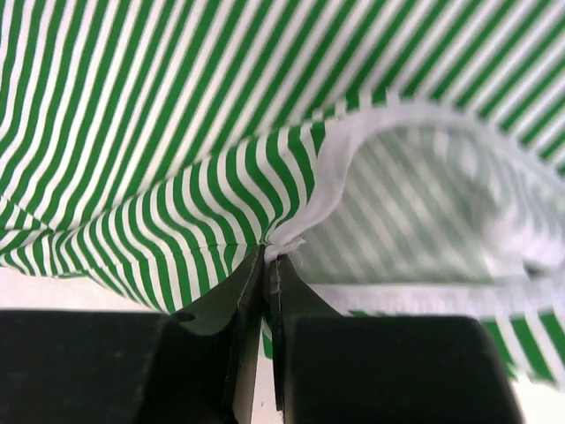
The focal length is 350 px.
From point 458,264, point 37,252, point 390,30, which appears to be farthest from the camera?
point 37,252

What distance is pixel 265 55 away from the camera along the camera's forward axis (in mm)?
145

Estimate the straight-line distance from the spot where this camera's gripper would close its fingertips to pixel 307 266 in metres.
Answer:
0.030

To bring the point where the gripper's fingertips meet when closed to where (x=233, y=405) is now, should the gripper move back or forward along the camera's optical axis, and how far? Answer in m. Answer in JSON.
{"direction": "back", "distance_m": 0.084}

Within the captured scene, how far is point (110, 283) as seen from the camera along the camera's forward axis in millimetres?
208

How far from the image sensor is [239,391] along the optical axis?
0.203ft

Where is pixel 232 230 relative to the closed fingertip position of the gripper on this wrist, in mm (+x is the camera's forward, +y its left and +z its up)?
(27, 19, 10)

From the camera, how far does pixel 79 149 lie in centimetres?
18.4

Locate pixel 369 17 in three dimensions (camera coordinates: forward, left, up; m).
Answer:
(0.132, -0.033, 0.077)

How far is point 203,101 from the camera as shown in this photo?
0.520ft

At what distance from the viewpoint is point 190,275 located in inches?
7.53

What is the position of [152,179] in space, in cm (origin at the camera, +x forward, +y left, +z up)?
(18.0, 6.8, 2.0)

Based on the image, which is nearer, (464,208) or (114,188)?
(464,208)

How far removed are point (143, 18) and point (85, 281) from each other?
0.159 metres

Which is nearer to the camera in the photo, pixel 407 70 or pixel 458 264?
pixel 407 70

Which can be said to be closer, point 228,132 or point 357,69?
point 357,69

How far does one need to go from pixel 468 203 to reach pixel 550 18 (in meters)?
0.070

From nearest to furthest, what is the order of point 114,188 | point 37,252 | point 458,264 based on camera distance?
point 458,264
point 114,188
point 37,252

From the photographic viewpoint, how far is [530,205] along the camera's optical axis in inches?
5.36

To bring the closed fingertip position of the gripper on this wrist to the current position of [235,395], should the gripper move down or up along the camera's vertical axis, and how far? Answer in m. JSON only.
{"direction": "down", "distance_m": 0.017}

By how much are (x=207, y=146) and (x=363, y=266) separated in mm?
94

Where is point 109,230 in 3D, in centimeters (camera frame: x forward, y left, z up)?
(18.9, 9.5, -0.7)

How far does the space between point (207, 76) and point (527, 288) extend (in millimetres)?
169

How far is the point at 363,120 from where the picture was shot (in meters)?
0.139

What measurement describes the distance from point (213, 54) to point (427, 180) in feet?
0.353

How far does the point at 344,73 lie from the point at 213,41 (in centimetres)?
5.8

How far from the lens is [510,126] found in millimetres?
134
